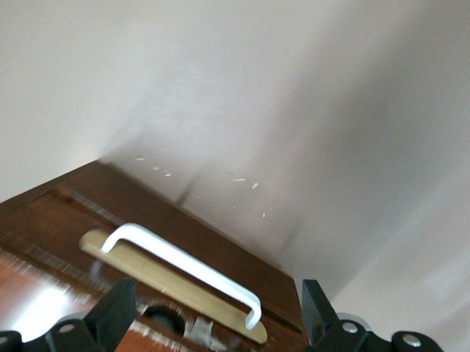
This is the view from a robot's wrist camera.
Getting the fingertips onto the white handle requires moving 8.4 cm left, 0.6 cm up and 9.3 cm forward.
